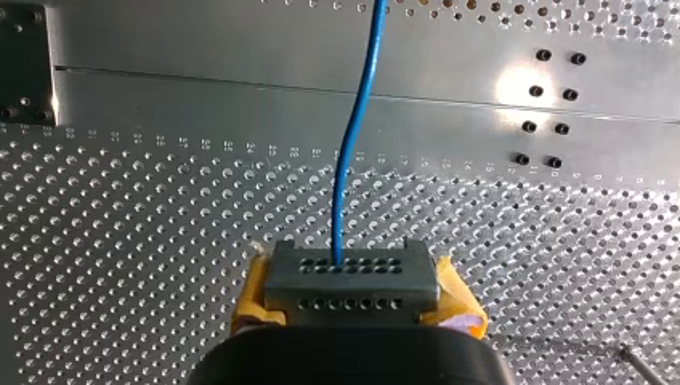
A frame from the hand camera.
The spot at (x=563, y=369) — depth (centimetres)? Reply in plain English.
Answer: The spot at (x=563, y=369) has a depth from the camera of 51.1 centimetres.
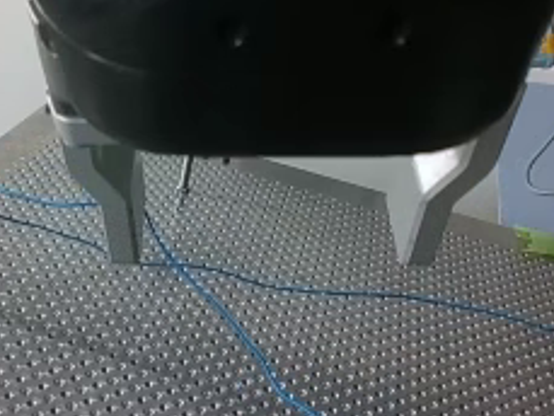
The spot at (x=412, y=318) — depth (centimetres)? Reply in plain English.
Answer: The spot at (x=412, y=318) has a depth from the camera of 81.3 centimetres.
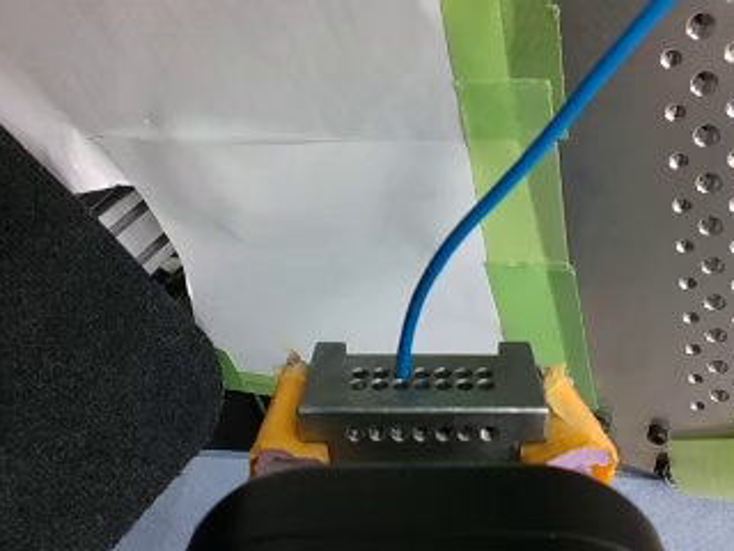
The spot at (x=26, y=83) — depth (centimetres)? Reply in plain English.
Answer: The spot at (x=26, y=83) has a depth from the camera of 44.2 centimetres.
